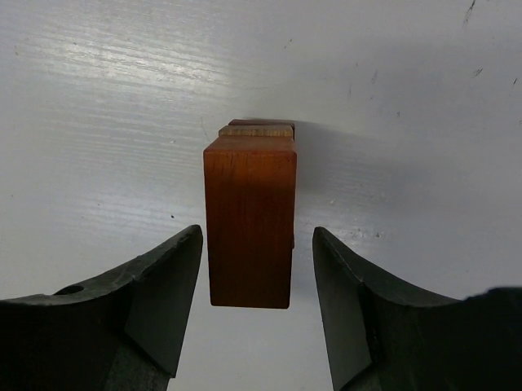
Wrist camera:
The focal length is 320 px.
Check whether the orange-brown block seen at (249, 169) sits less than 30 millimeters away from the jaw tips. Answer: no
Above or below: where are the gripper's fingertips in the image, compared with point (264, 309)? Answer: above
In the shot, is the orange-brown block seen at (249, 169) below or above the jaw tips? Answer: above
